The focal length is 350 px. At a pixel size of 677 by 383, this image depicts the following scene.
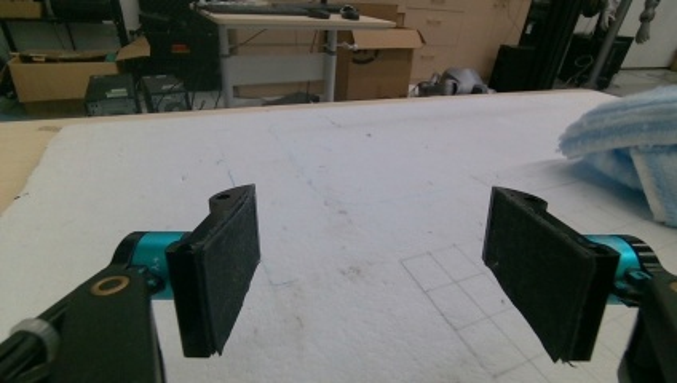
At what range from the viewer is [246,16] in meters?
1.370

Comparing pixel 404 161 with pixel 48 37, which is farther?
pixel 48 37

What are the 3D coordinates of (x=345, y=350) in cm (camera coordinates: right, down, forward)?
(0.3, 6.7, 14.5)

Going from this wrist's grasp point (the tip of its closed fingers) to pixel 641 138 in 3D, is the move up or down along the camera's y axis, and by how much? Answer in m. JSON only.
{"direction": "up", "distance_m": 0.046}

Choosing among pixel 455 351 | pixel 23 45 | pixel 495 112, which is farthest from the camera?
pixel 23 45

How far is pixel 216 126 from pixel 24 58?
248.6cm

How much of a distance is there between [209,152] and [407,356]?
0.231 metres

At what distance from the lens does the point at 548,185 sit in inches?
11.21

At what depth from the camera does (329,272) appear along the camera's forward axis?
0.184 m

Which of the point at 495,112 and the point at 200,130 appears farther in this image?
the point at 495,112

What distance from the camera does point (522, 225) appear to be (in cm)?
8.6

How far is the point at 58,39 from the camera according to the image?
2.355m

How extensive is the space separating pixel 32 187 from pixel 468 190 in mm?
312

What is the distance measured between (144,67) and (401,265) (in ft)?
8.258

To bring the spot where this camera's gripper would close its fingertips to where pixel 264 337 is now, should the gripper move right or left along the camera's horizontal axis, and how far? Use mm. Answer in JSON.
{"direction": "left", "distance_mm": 42}

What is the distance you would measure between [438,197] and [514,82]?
2.875 m

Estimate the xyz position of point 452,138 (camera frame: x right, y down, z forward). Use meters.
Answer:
(0.120, -0.056, 0.365)

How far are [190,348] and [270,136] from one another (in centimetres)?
27.9

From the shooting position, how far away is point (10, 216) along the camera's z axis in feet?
0.681

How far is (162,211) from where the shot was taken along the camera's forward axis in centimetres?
22.1

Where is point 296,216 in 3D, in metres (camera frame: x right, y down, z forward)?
(-0.028, 0.016, 0.225)

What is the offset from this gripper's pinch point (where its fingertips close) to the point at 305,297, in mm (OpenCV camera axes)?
(-26, 44, 55)

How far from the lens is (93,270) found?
0.174 m

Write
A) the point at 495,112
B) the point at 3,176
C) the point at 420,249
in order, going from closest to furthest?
1. the point at 420,249
2. the point at 3,176
3. the point at 495,112

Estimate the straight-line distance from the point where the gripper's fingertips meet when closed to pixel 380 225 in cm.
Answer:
11.1

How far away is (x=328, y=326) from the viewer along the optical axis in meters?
0.155
